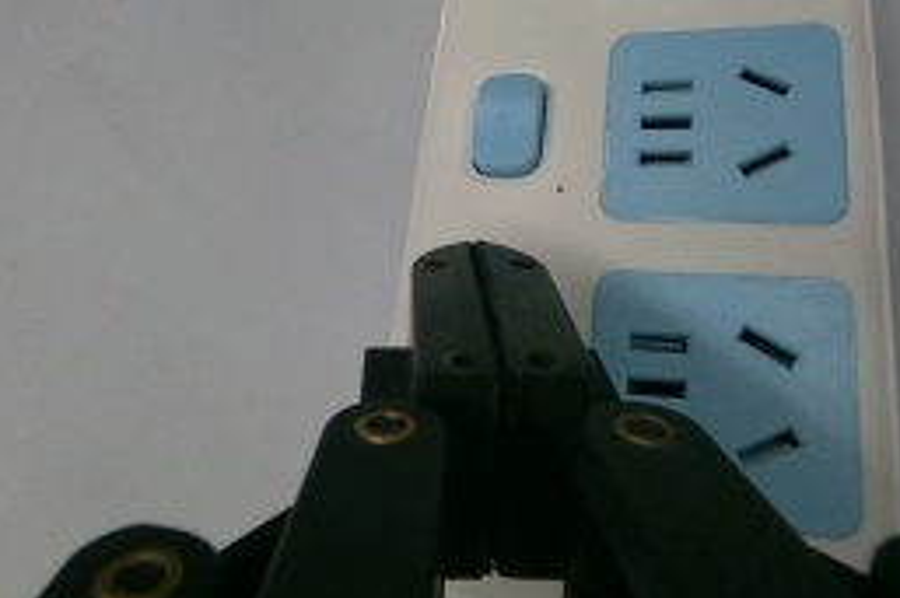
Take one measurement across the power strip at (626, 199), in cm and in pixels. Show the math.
True size: about 6.8 cm
Opposite edges: (416, 211), (881, 186)
Size in the image = sqrt((881 - 416)^2 + (211 - 186)^2) = 466 px
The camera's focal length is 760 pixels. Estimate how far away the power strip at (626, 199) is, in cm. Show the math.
Distance = focal length * true size / size in the image = 760 * 6.8 / 466 = 11.1 cm
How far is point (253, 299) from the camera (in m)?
0.164
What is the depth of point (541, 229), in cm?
11.9
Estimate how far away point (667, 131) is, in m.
0.118
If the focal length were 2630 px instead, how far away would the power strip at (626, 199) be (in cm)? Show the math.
Distance = focal length * true size / size in the image = 2630 * 6.8 / 466 = 38.4 cm
